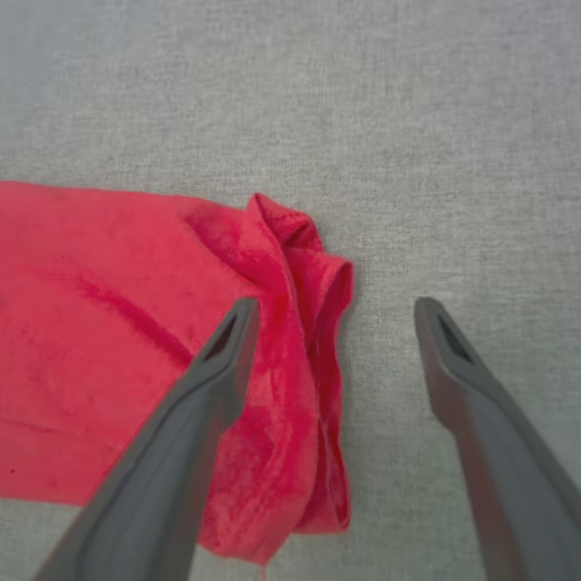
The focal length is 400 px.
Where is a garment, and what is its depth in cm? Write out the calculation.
Position in the image: (23, 301)
Edge pixels: (76, 503), (91, 189)
Size in pixels = √((91 - 76)² + (503 - 189)²) = 314 px
Real size ≈ 13.4 cm
Depth = focal length × real size / size in pixels = 400 × 13.4 / 314 = 17.1 cm
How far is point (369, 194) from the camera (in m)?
0.156
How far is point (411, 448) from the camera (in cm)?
13.5
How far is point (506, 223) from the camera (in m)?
0.144
